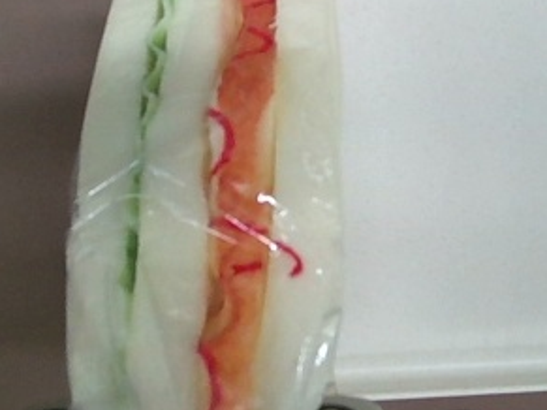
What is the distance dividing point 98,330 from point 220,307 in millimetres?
21

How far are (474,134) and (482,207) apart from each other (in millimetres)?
35

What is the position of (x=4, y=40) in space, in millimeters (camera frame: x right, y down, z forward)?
(-114, -70, 307)

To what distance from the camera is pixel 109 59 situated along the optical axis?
0.496ft

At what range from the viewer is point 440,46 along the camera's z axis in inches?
12.11

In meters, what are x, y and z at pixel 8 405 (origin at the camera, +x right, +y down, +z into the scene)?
(-0.126, 0.094, 0.364)

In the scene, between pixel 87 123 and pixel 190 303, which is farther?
pixel 87 123

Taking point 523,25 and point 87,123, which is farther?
point 523,25

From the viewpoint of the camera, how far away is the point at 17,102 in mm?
316

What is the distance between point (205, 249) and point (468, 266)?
24.2 centimetres

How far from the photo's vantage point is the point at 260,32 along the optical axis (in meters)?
0.144

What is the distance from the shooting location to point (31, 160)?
1.065ft

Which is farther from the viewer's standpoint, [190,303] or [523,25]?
[523,25]

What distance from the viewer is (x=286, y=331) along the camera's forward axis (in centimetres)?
12.1

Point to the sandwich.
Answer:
(205, 228)

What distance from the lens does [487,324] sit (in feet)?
1.155

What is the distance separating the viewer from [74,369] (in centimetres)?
12.4
